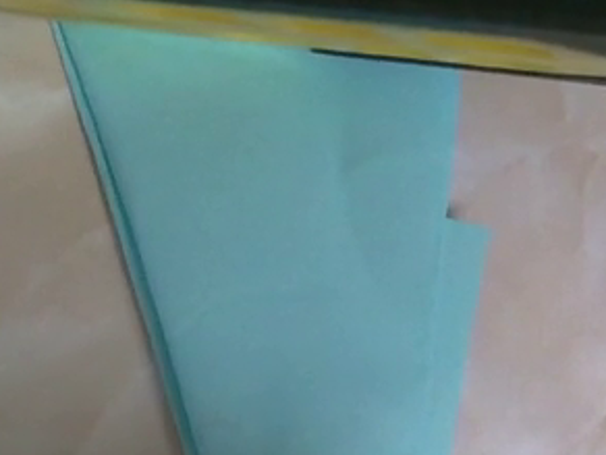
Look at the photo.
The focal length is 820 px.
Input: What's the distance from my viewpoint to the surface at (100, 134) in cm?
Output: 9 cm.
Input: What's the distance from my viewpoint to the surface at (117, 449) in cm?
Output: 8 cm.
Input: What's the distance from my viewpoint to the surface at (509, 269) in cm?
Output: 11 cm.
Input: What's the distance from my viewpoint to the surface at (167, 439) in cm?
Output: 9 cm.
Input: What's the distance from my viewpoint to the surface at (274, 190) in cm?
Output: 9 cm.
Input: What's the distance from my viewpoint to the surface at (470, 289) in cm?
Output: 10 cm.
